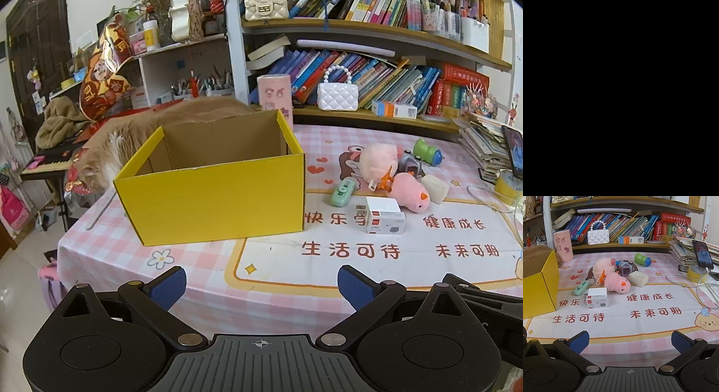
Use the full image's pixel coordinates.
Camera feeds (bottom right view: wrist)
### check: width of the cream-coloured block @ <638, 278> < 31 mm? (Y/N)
N.

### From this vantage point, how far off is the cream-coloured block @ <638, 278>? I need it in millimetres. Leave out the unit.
398

